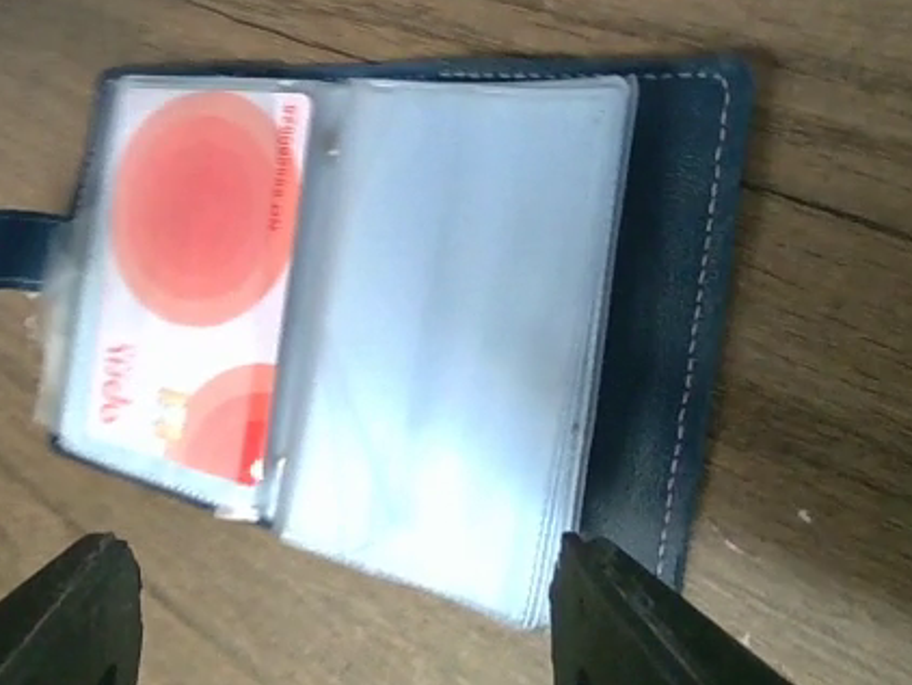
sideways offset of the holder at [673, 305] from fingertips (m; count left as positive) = -0.054
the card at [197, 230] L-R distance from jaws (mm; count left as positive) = 34
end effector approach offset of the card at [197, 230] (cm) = 10.7
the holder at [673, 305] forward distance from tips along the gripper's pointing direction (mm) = 54
